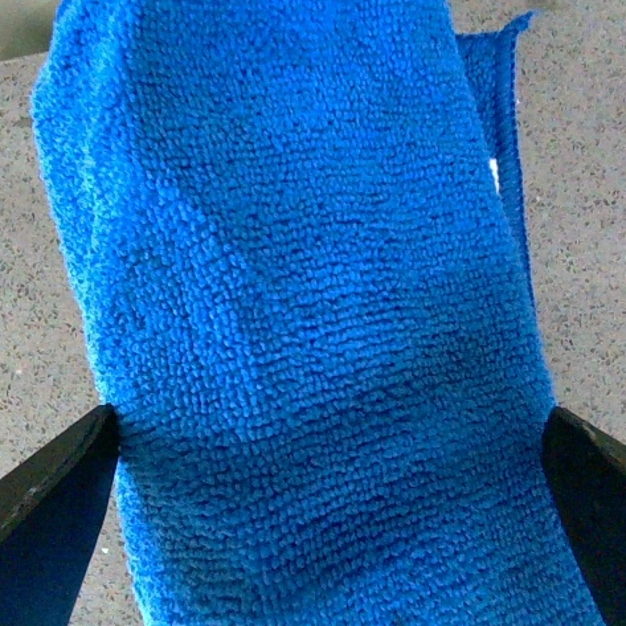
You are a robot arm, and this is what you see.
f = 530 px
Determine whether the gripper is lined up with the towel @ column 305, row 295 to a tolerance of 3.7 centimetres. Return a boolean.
true

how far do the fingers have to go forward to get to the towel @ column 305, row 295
about 6 millimetres

